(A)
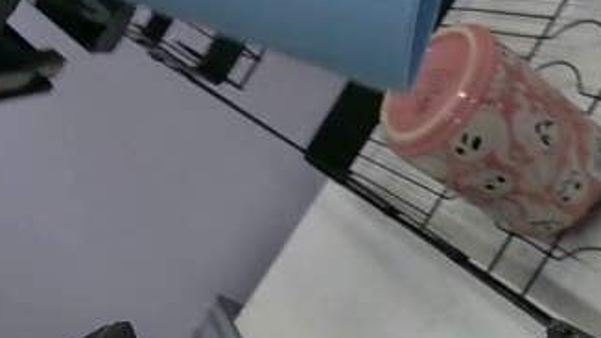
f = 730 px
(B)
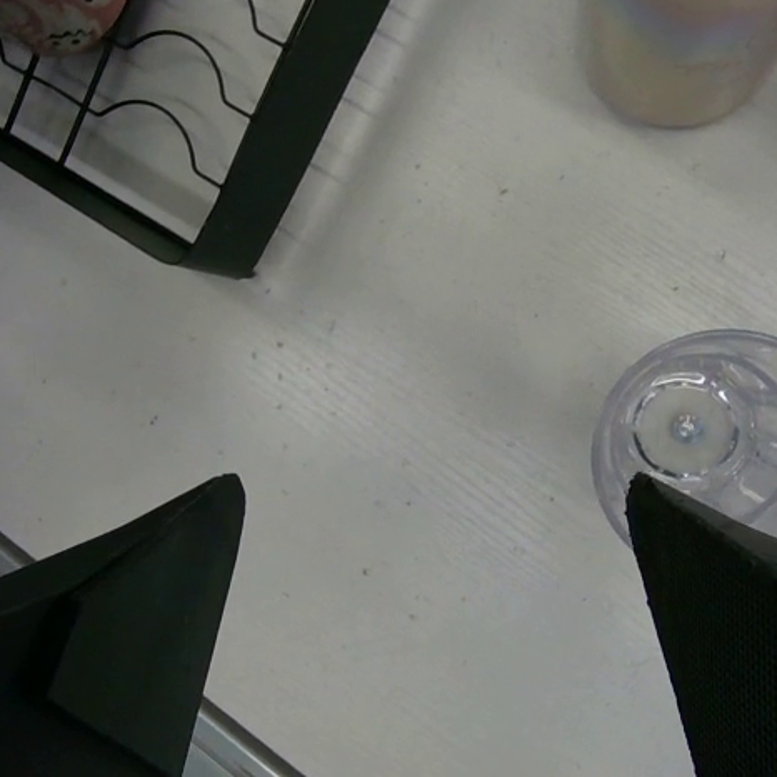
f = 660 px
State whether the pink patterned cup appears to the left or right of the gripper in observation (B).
left
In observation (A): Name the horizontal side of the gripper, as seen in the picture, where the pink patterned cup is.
right
